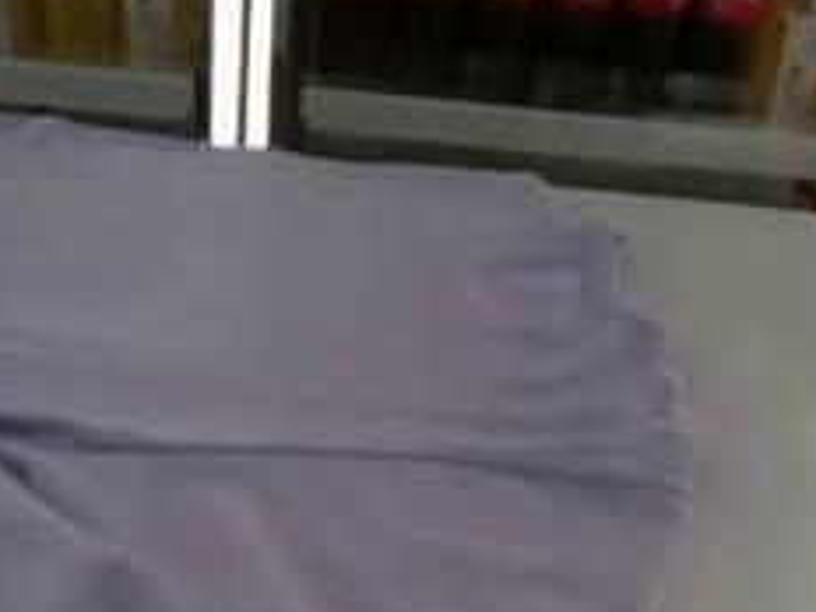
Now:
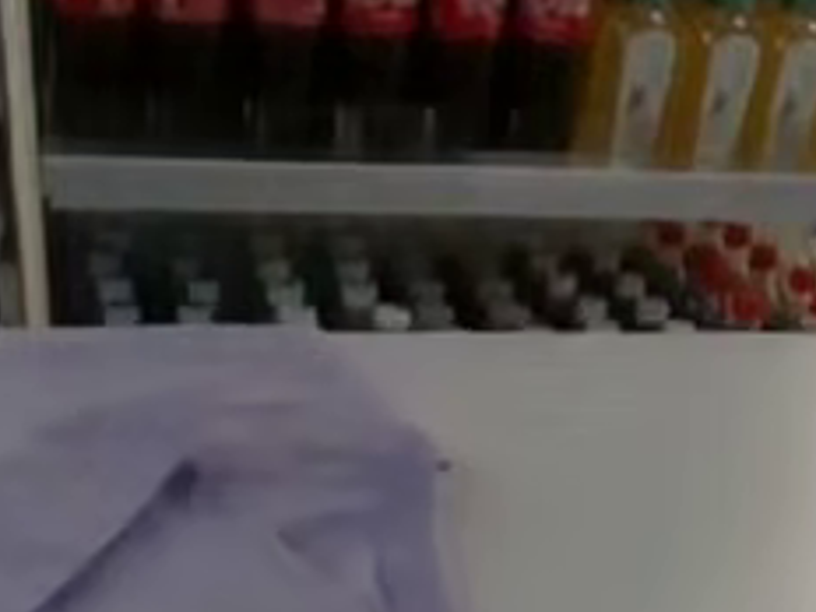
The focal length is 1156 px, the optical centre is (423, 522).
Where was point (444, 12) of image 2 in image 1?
out of view
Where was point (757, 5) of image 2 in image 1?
out of view
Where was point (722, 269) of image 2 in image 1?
out of view
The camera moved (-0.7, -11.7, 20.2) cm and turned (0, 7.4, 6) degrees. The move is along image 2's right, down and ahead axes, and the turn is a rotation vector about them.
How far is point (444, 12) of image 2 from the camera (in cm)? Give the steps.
Match in image 1: out of view, so can't triangulate
Depth by eye ~ 89.2 cm
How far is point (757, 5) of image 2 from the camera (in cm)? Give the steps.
Match in image 1: out of view, so can't triangulate
Depth by eye ~ 95.5 cm
